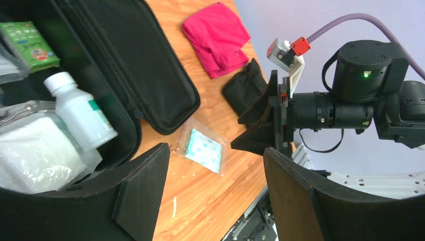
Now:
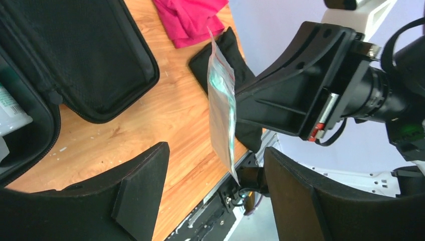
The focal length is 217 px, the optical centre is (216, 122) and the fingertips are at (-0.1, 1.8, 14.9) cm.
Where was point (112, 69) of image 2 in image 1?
[169, 95]
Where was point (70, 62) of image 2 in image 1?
[145, 89]
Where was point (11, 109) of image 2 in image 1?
[107, 125]
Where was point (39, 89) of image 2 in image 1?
[128, 108]
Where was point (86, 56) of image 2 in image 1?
[153, 85]
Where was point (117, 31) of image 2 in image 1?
[169, 67]
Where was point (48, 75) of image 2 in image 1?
[134, 97]
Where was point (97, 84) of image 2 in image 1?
[162, 105]
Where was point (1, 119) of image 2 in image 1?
[101, 132]
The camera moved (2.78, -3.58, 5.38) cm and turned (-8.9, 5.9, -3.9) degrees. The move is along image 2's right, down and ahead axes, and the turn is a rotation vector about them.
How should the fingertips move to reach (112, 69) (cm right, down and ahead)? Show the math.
Same point in image 1: (169, 95)
Lens distortion: small
Without the rotation = (169, 95) rotated by (8.9, -5.9, 3.9) degrees = (146, 54)
Disparity in x = 146 - 112 = 34 px
Pixels from centre = 146 - 216 = -70 px
Depth = (focal length * move right - pixels from centre * move ahead) / disparity = (217 * 2.78 - (-70) * 5.38) / 34 = (603.26 - (-376.6)) / 34 = 979.86 / 34 = 28.8 cm
Right of the camera = (x - centre x) * depth / focal length = (112 - 216) * 28.8 / 217 = -13.8 cm
Down from the camera = (y - centre y) * depth / focal length = (69 - 122) * 28.8 / 217 = -7.0 cm
Offset = (right, down, depth) - fingertips = (-13.8, -7.0, 28.8) - (-0.1, 1.8, 14.9) = (-13.7, -8.8, 13.9) cm
Between the fingers? no
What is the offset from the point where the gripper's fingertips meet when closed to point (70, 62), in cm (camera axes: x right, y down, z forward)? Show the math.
Same point in image 1: (145, 89)
Lens distortion: small
Without the rotation = (145, 89) rotated by (8.9, -5.9, 3.9) degrees = (120, 45)
Disparity in x = 120 - 70 = 50 px
Pixels from centre = 120 - 216 = -96 px
Depth = (focal length * move right - pixels from centre * move ahead) / disparity = (217 * 2.78 - (-96) * 5.38) / 50 = (603.26 - (-516.48)) / 50 = 1119.74 / 50 = 22.4 cm
Right of the camera ~ -15.2 cm
Down from the camera ~ -6.3 cm
Offset = (right, down, depth) - fingertips = (-15.2, -6.3, 22.4) - (-0.1, 1.8, 14.9) = (-15.1, -8.1, 7.5) cm
Between the fingers? no
